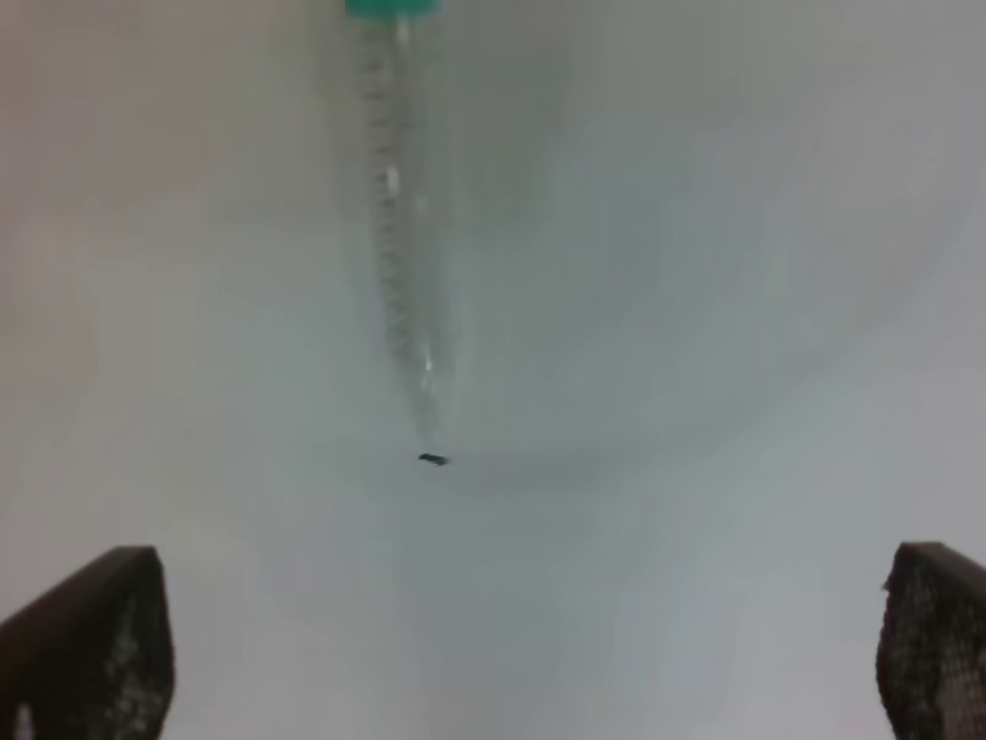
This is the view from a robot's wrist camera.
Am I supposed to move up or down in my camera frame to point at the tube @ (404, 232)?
Up, in the camera frame.

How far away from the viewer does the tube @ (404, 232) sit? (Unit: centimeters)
24.6cm.

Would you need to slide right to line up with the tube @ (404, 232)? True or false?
False

